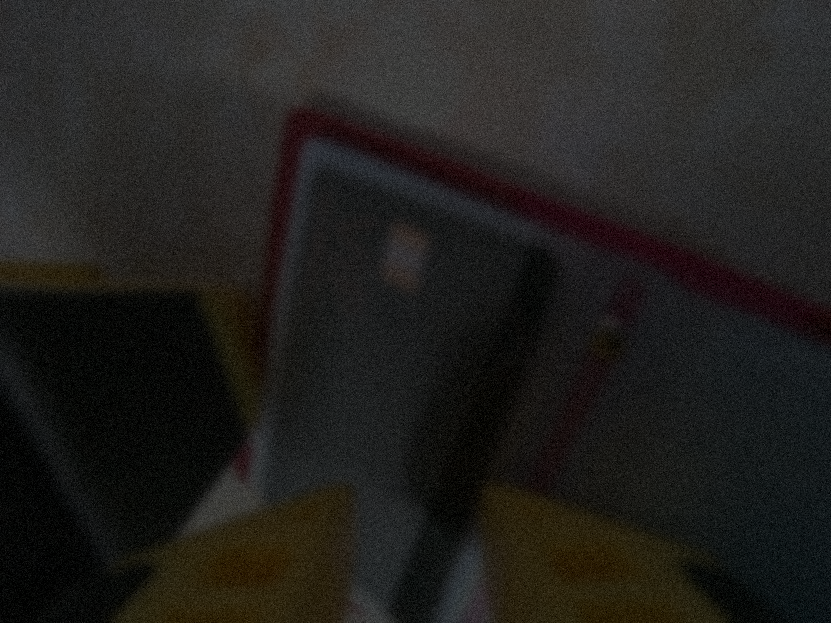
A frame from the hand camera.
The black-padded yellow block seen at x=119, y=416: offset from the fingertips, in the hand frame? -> left: 54 mm, up: 17 mm, forward: 5 mm
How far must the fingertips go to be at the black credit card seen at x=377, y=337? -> 34 mm
